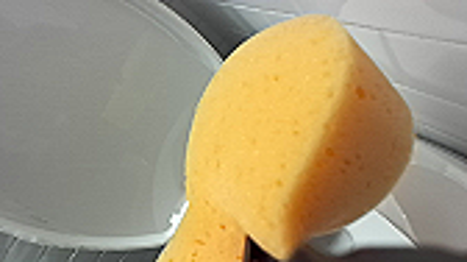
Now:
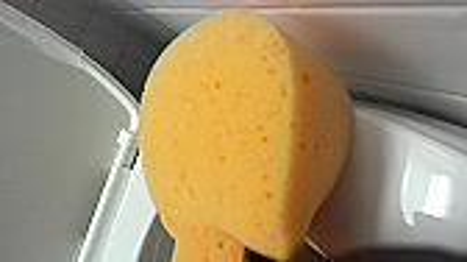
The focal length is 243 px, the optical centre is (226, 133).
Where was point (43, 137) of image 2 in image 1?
[184, 116]
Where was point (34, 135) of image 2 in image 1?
[180, 114]
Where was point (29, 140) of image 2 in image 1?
[176, 117]
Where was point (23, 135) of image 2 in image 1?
[174, 112]
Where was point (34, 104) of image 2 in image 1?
[186, 93]
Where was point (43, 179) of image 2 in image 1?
[177, 144]
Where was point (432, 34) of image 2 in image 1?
out of view
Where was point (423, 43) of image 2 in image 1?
out of view
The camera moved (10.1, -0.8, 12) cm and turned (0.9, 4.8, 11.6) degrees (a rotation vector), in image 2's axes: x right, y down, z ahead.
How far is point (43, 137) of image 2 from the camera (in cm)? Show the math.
In image 1: (184, 116)
Lens distortion: small
Without the rotation = (184, 116) rotated by (-0.9, -4.8, -11.6) degrees = (161, 131)
Parallax in x = 161 − 43 = 118 px
Pixels from centre = 161 − 226 = -65 px
Depth = (focal length × move right − pixels from centre × move ahead) / parallax = (243 × 10.1 − (-65) × 12) / 118 = (2454.3 − (-780)) / 118 = 3234.3 / 118 = 27.4 cm
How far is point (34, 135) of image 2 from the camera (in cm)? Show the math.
In image 1: (180, 114)
Lens distortion: small
Without the rotation = (180, 114) rotated by (-0.9, -4.8, -11.6) degrees = (156, 129)
Parallax in x = 156 − 34 = 122 px
Pixels from centre = 156 − 226 = -70 px
Depth = (focal length × move right − pixels from centre × move ahead) / parallax = (243 × 10.1 − (-70) × 12) / 122 = (2454.3 − (-840)) / 122 = 3294.3 / 122 = 27.0 cm
